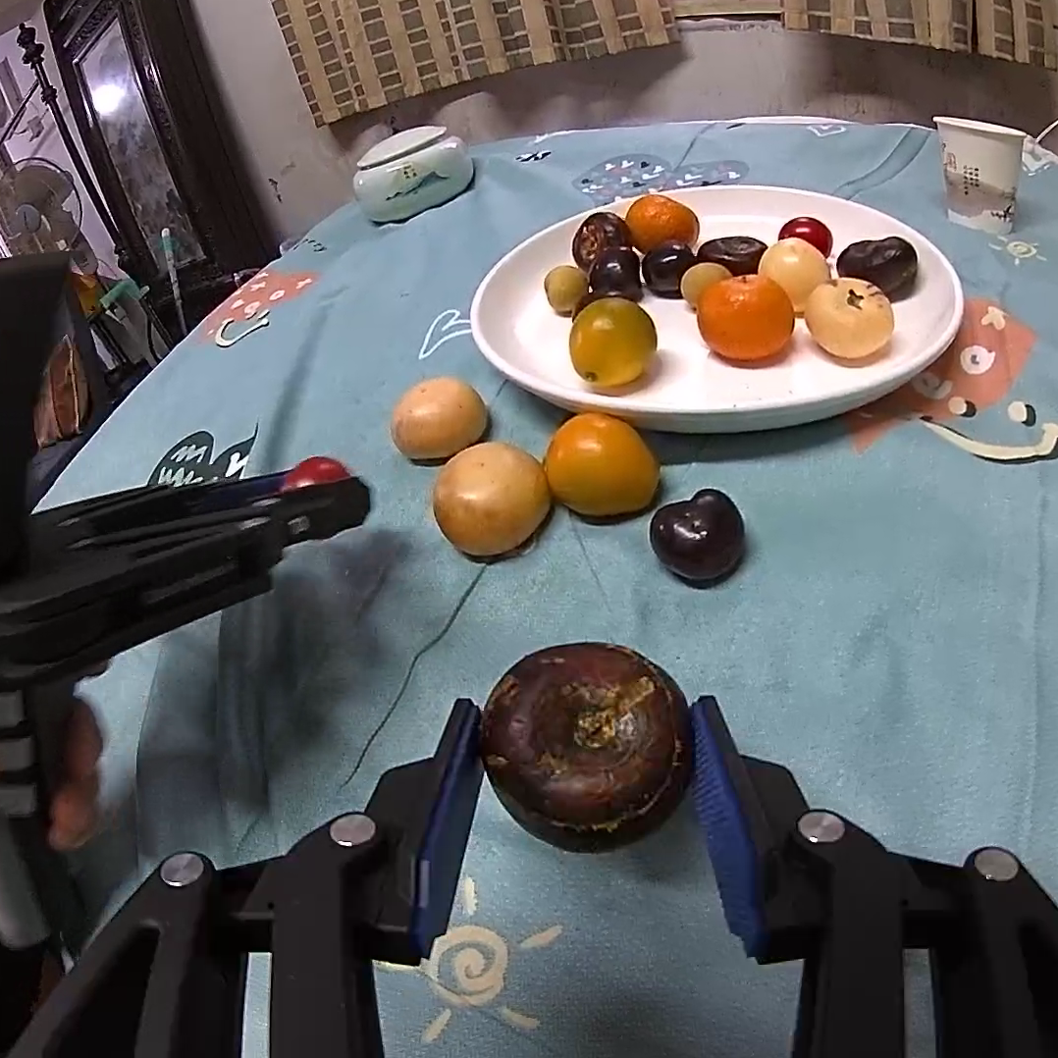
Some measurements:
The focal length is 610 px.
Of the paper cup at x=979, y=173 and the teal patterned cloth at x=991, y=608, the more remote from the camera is the paper cup.
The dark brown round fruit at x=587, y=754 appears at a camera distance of 4 inches.
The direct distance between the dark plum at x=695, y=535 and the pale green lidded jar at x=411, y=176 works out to 22 inches.
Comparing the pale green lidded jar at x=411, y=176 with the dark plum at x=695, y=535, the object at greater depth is the pale green lidded jar.
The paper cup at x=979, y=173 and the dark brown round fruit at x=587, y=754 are 18 inches apart.
